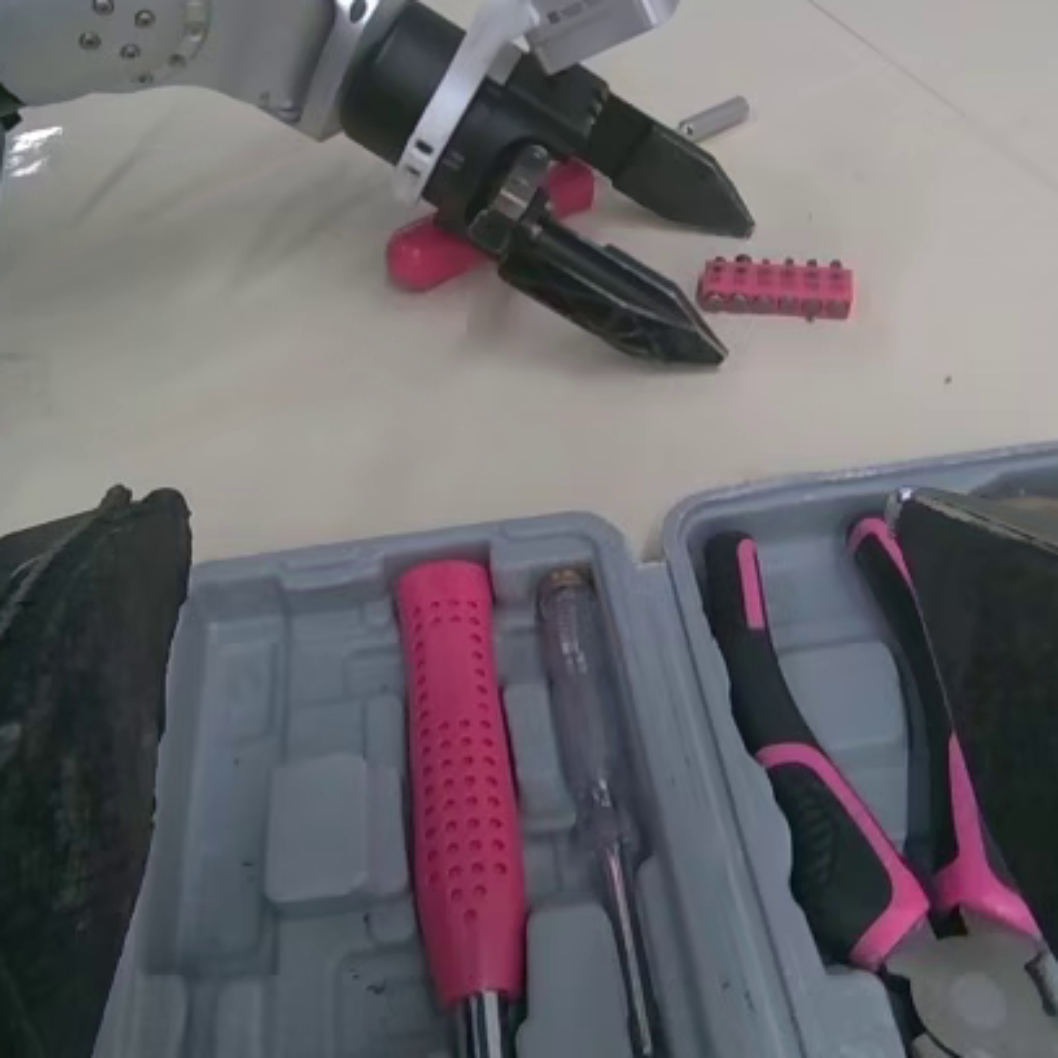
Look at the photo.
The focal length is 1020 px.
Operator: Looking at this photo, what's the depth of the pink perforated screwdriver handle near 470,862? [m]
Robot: around 0.199 metres
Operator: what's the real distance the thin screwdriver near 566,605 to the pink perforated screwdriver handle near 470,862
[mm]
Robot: around 67 millimetres
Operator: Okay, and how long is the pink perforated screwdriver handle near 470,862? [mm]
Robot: around 95 millimetres
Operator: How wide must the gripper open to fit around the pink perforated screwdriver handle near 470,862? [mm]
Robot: around 21 millimetres
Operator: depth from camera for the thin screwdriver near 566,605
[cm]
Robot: around 24.5 centimetres
